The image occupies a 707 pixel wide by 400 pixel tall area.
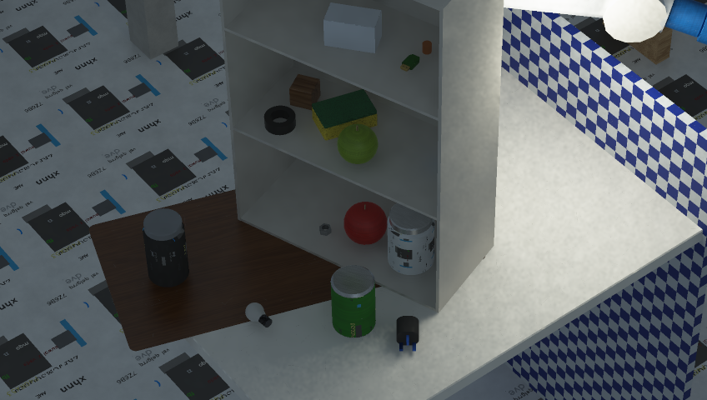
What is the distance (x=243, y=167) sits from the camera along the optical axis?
3.68 m

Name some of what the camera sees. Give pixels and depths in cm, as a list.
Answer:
- can (353, 301): 348.2 cm
- jar (165, 247): 356.3 cm

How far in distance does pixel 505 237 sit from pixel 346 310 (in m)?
0.37

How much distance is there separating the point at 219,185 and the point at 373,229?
1397mm

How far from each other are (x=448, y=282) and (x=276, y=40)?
0.52 metres

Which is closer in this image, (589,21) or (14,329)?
(14,329)

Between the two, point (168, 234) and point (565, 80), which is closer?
point (168, 234)

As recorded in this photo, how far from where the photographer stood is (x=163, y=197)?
4.97 metres

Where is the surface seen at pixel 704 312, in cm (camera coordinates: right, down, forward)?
(78.4, 25.2, 468.6)

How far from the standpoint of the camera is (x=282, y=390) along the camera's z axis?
3477 millimetres

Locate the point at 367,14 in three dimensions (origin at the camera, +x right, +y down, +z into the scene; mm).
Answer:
(22, -297, 3359)

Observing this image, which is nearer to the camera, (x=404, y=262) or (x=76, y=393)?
(x=404, y=262)

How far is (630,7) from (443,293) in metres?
0.58

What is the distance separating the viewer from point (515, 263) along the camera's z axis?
366.6 cm

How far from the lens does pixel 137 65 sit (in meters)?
5.30

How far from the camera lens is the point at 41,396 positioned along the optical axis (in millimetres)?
4555

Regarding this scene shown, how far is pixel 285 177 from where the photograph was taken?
381.6 centimetres

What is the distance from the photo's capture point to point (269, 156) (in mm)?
3751
